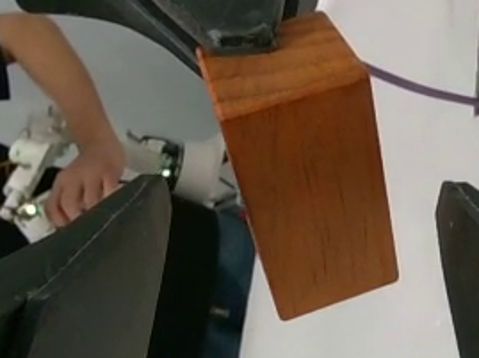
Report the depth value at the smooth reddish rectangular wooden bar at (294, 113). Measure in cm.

About 13.3 cm.

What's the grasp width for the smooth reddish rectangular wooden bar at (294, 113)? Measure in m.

Maybe 0.029 m.

